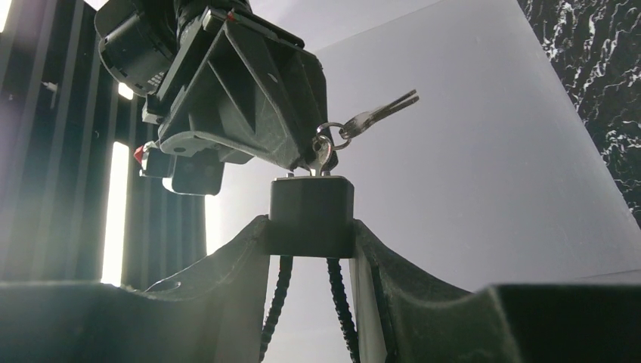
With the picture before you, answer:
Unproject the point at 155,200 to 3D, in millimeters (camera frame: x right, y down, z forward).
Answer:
(-1162, 118, 2375)

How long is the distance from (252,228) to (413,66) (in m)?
0.902

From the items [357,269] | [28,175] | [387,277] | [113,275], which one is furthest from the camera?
[113,275]

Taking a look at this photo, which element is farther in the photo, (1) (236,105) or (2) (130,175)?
(2) (130,175)

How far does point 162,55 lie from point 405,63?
0.805 metres

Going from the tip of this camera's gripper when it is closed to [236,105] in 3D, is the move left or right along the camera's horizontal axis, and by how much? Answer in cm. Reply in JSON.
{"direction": "left", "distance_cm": 3.7}

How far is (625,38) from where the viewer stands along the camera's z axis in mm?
503

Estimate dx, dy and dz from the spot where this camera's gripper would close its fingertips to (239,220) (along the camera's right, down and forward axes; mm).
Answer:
(-221, 88, 820)

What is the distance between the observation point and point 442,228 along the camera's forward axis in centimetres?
75.7

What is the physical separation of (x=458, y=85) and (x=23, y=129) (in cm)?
206.3

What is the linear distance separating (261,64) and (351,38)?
0.951 meters

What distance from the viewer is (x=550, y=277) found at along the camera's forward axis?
0.656m

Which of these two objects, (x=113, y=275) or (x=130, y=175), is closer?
(x=113, y=275)

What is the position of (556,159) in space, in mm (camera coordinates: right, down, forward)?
(533, -54, 712)

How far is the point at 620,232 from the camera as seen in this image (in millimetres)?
634

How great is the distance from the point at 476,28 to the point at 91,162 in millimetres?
2151

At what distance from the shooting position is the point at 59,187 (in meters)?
1.768

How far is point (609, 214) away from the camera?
649 millimetres

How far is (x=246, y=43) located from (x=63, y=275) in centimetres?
203.2

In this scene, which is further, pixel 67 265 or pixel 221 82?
pixel 67 265

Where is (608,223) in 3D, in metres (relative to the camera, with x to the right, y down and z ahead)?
(0.589, 0.078, 0.646)

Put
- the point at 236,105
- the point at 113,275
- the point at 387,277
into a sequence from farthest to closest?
the point at 113,275, the point at 236,105, the point at 387,277

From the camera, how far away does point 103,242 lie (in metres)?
1.909

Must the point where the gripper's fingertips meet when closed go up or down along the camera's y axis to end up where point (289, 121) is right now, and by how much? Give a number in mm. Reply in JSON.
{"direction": "up", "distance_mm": 46}

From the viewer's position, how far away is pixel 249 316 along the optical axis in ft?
0.299

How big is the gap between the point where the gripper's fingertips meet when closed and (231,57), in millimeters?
96

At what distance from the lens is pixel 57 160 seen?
5.916ft
